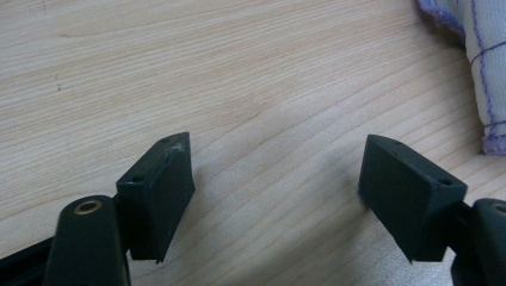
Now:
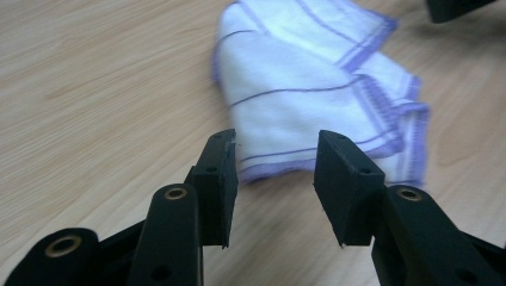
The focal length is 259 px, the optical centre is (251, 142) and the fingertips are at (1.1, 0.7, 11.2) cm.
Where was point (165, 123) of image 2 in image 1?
[358, 54]
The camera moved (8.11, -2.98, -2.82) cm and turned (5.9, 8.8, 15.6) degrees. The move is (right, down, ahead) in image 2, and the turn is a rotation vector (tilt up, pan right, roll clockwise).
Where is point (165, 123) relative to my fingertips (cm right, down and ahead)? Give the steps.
Same point in image 1: (358, 54)
Lens distortion: small
Without the rotation = (358, 54) rotated by (-5.9, -8.8, -15.6) degrees = (290, 67)
Parallax in x = 290 - 165 = 125 px
Pixels from centre = 290 - 251 = 39 px
Depth = (focal length * move right - pixels from centre * move ahead) / parallax = (259 * 8.11 - 39 * (-2.82)) / 125 = (2100.49 - (-109.98)) / 125 = 2210.47 / 125 = 17.7 cm
Right of the camera = (x - centre x) * depth / focal length = (165 - 251) * 17.7 / 259 = -5.9 cm
Down from the camera = (y - centre y) * depth / focal length = (123 - 142) * 17.7 / 259 = -1.3 cm
From the fingertips = (right, down, depth) - fingertips = (-5.9, -1.3, 17.7) - (1.1, 0.7, 11.2) = (-7.0, -2.0, 6.5) cm
Is that point where the fingertips would close? no
